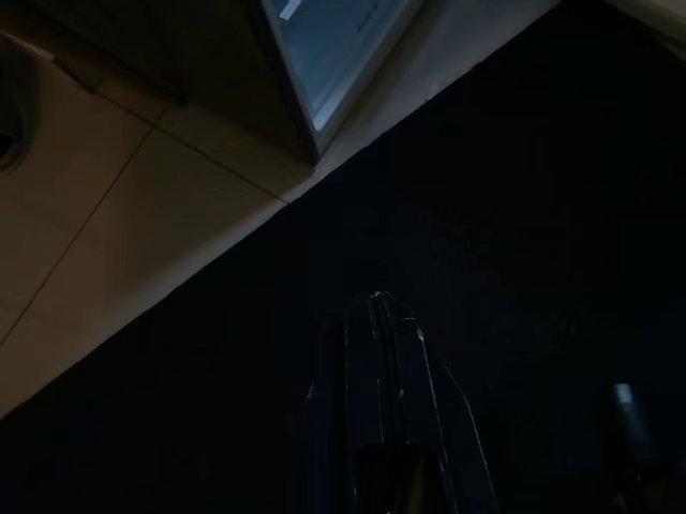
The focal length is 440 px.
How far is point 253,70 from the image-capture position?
507mm

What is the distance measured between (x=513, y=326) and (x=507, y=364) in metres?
0.058

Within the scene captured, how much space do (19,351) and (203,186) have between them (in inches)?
17.13

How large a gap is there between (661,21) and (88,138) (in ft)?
3.307

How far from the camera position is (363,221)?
713 mm

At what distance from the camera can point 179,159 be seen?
2.612 feet

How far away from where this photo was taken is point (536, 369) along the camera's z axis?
633 millimetres

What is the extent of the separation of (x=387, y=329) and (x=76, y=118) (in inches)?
38.00

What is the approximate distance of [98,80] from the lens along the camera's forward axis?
2.728ft

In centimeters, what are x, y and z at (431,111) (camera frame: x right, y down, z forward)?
(14.3, -24.9, 74.2)

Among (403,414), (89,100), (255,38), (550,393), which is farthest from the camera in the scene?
(89,100)

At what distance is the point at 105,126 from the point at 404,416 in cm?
93.5

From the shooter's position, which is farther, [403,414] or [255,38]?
[255,38]

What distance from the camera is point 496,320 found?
0.652 m

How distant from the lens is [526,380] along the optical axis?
0.632 m

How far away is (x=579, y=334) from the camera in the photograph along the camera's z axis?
637 mm

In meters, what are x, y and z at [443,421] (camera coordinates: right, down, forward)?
(0.016, 0.027, 0.072)

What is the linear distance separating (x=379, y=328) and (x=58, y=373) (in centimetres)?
85.1

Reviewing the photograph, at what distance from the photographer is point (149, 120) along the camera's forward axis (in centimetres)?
81.8

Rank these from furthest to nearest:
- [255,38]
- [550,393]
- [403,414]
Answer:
[550,393]
[255,38]
[403,414]

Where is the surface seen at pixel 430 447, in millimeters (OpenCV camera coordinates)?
(13, 29, 66)

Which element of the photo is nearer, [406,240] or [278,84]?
[278,84]
